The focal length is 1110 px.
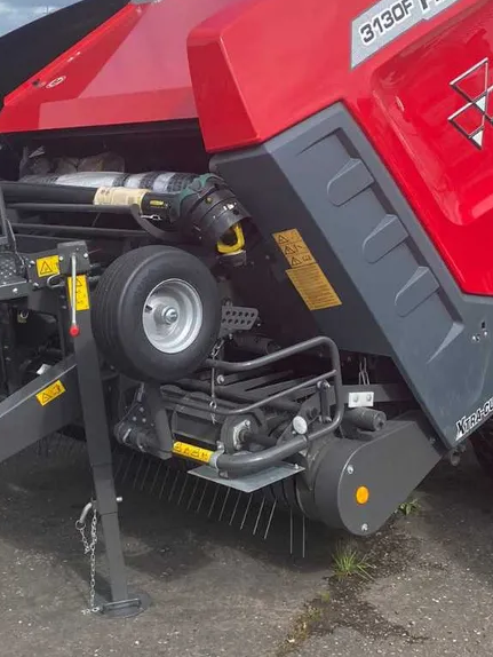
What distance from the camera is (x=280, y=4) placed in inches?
129

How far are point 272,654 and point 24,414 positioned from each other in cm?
107

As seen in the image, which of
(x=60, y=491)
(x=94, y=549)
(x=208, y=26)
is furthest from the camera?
(x=60, y=491)

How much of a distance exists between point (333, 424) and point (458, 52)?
4.32ft

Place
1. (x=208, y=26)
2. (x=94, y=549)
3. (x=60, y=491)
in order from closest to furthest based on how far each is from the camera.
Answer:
(x=208, y=26)
(x=94, y=549)
(x=60, y=491)

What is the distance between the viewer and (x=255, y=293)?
151 inches

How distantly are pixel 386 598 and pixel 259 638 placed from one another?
1.67 feet

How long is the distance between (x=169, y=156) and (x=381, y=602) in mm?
1814

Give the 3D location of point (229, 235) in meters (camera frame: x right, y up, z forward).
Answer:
(-0.05, 0.29, 3.47)

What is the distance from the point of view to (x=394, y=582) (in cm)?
388

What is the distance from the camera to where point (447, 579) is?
3906 mm

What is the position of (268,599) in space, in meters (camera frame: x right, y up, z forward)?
(0.07, -0.90, 3.76)

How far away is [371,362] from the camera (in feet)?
12.2

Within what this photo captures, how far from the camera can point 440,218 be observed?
3.61 metres

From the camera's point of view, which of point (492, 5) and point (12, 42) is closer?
point (492, 5)

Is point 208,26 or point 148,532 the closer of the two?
point 208,26

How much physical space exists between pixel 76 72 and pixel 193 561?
6.54 ft

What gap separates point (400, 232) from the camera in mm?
3519

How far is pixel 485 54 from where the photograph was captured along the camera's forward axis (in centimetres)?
381

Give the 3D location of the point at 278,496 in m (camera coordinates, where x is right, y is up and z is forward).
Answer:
(0.10, -0.55, 3.69)

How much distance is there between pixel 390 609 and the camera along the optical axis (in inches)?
145

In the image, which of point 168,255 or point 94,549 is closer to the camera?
point 168,255

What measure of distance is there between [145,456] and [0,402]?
2.50 ft
